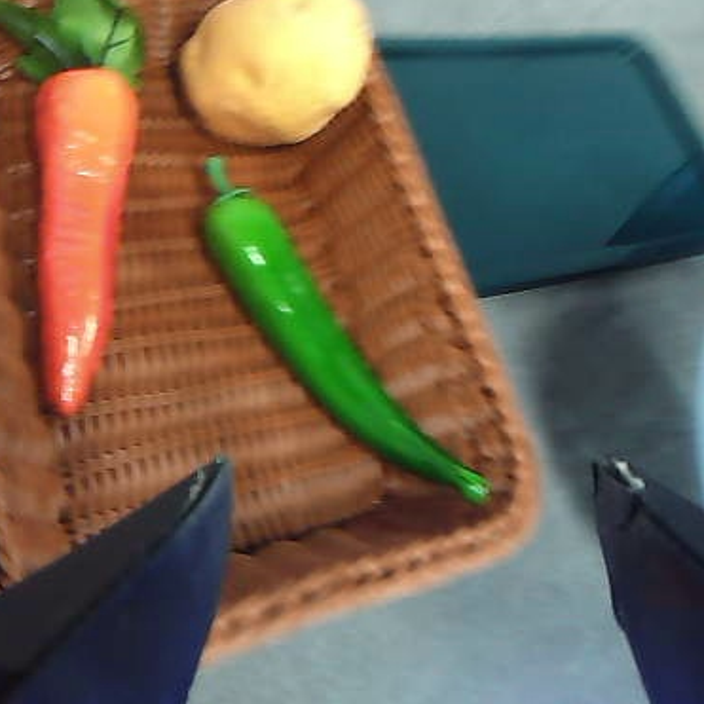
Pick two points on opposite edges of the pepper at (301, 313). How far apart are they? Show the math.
Actual size ≈ 14.1 cm
Edge pixels: (213, 202), (432, 479)
Apparent size = √((432 - 213)² + (479 - 202)²) = 353 px
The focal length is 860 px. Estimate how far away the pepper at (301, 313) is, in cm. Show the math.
Distance from the camera = focal length × actual size / apparent size = 860 × 14.1 / 353 = 34.4 cm
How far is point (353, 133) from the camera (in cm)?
39.2
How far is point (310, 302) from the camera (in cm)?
35.3
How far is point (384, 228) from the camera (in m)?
0.376
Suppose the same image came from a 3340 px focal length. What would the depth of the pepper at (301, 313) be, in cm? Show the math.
Distance from the camera = focal length × actual size / apparent size = 3340 × 14.1 / 353 = 133.4 cm
